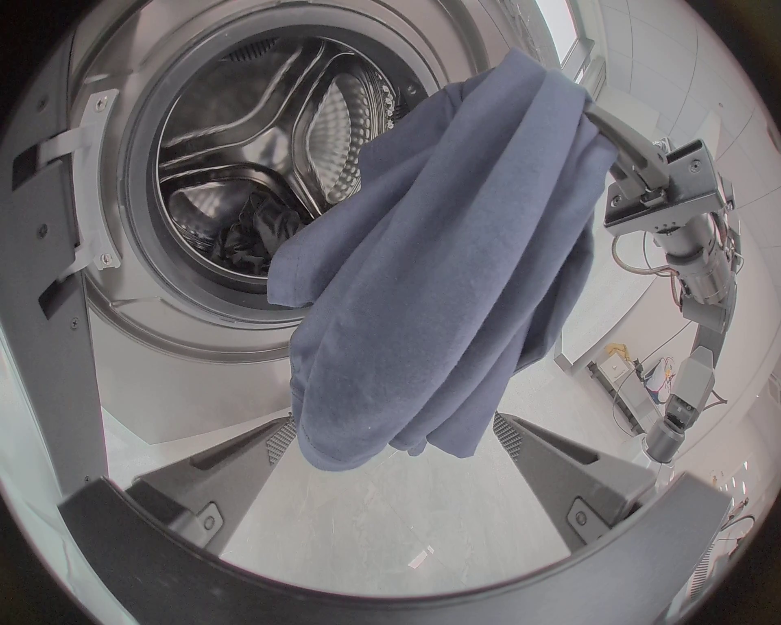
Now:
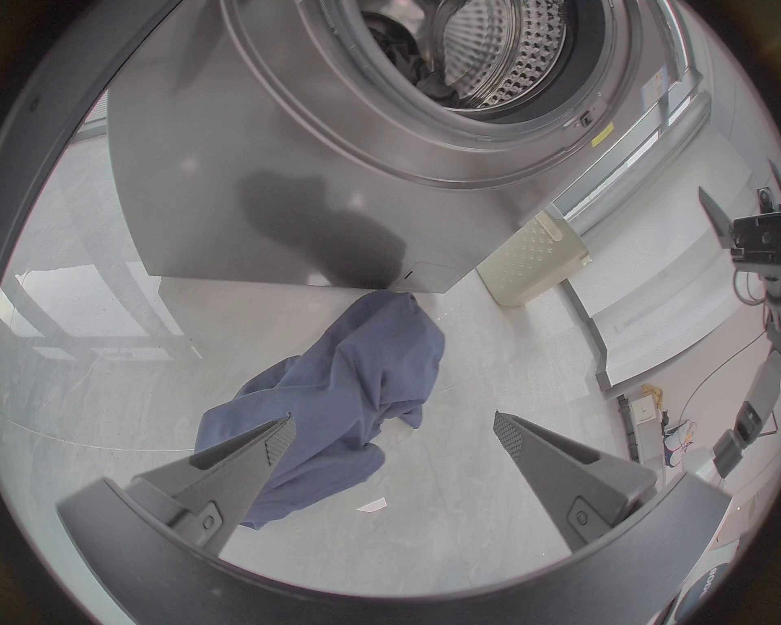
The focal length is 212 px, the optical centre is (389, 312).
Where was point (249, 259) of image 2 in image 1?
[216, 418]
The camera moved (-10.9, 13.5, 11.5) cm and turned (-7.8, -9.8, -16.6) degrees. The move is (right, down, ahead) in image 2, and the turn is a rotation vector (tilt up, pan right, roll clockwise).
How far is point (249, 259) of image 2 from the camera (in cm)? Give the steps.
Same point in image 1: (216, 418)
Lens distortion: too large to triangulate
Depth ≈ 25.6 cm
